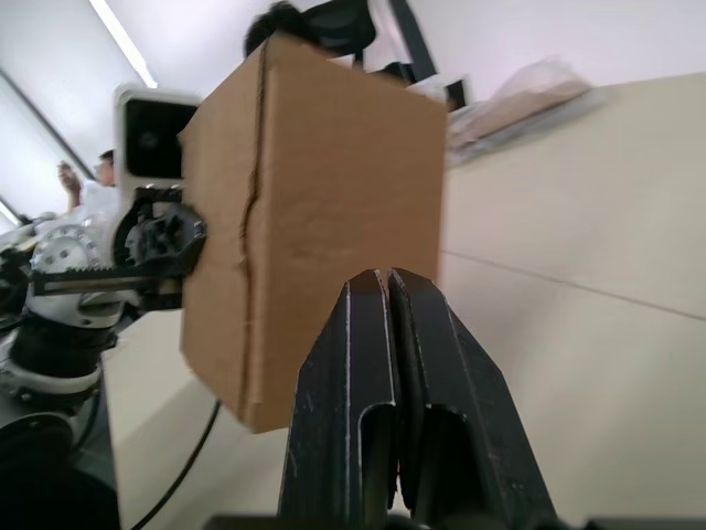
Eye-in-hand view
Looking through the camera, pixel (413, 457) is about 0.063 m away.
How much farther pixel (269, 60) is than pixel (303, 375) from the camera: 0.044 m.
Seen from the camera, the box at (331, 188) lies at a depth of 0.124 m.
